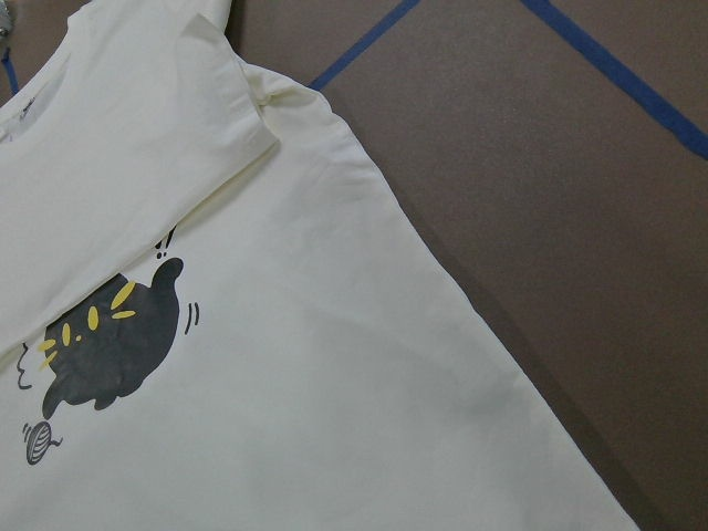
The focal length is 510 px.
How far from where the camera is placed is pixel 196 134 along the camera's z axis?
37.6cm

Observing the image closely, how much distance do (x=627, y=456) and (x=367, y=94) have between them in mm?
249

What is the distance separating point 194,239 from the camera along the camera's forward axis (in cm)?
36.5

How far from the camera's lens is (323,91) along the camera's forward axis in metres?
0.352

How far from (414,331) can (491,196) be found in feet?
0.277

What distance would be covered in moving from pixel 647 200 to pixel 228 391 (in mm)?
254

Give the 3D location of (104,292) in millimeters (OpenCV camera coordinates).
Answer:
(-193, 22, 394)

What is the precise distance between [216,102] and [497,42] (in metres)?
0.193

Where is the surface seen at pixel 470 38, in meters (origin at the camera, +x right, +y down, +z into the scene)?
(0.070, -0.137, 0.309)

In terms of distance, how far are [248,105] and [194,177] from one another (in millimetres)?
65

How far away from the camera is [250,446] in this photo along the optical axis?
0.986 feet

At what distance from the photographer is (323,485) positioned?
0.903ft

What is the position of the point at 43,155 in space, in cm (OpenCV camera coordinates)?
(-29.5, -10.3, 48.3)

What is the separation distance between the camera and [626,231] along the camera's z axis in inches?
9.58

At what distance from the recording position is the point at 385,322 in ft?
0.929

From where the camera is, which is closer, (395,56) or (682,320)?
(682,320)

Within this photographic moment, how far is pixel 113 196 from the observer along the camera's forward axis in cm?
41.6

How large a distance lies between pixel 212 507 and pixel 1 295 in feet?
0.964

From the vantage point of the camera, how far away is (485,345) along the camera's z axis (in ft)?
0.829

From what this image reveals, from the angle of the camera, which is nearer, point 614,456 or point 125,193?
point 614,456

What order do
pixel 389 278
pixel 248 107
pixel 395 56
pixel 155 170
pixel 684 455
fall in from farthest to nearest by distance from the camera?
pixel 155 170
pixel 248 107
pixel 395 56
pixel 389 278
pixel 684 455

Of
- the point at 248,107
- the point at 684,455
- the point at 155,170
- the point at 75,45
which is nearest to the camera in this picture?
the point at 684,455

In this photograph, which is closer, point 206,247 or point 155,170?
point 206,247
